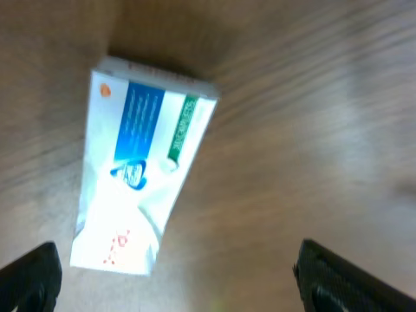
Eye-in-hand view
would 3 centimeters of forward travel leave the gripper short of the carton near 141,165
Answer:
Yes
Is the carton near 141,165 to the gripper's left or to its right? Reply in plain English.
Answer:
The lateral correction needed for the carton near 141,165 is to the left.
